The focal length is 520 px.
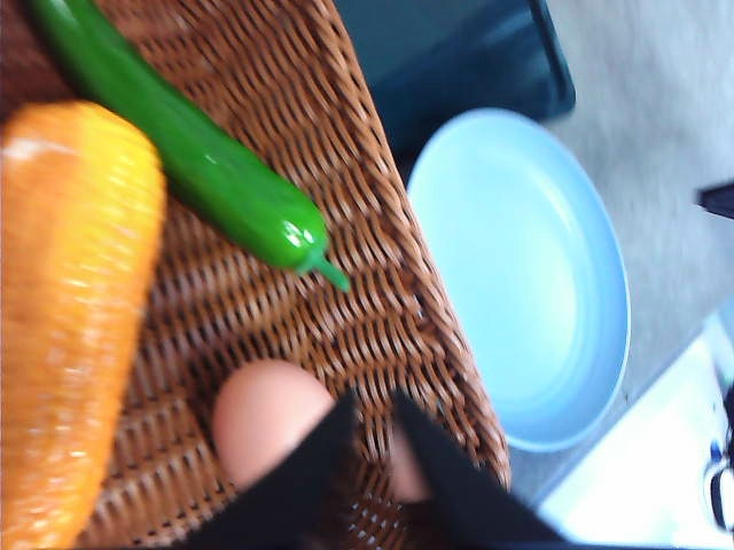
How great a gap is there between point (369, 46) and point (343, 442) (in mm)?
255

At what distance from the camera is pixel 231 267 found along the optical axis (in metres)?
0.22

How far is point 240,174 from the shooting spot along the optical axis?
195mm

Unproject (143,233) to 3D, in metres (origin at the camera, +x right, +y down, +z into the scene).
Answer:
(-0.073, -0.013, 0.161)

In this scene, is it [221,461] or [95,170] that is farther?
[221,461]

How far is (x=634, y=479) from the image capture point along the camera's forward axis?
14.56 inches

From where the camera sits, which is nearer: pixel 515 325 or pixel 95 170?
pixel 95 170

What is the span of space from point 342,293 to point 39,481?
0.408 ft

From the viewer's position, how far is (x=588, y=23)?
18.34 inches

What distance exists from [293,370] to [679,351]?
380mm

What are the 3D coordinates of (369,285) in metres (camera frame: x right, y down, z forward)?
(-0.005, 0.005, 0.219)

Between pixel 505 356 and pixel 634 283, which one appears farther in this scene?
pixel 634 283

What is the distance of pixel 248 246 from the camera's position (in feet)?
0.66

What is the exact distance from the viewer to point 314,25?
20.6cm

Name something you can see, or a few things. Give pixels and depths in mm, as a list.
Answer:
- orange-yellow corn cob [75,311]: 140 mm
- pinkish-brown egg [266,418]: 172 mm
- brown wicker basket [379,276]: 217 mm
- green pepper [196,172]: 190 mm

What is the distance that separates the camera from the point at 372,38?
0.30m

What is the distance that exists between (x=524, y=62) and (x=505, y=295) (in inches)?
7.16

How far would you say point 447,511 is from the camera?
7.4cm
